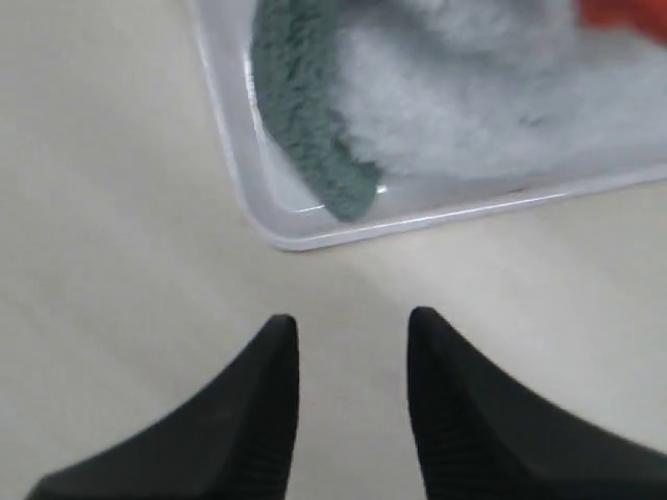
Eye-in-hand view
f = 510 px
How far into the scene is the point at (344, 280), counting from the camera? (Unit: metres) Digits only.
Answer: 0.264
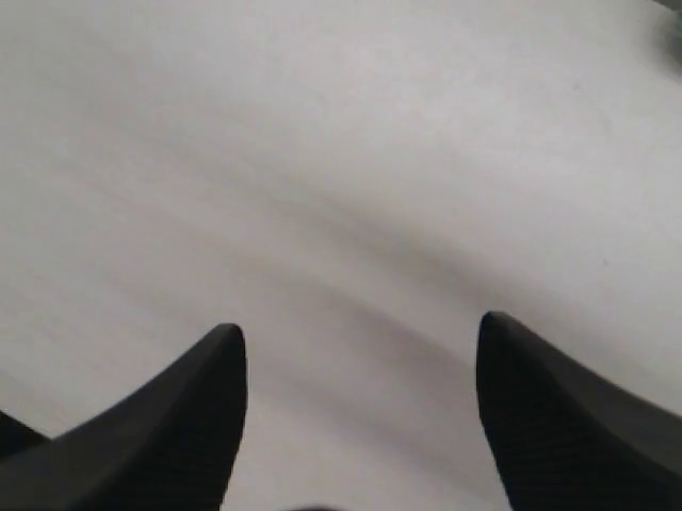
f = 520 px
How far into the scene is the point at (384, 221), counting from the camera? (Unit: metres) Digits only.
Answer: 0.215
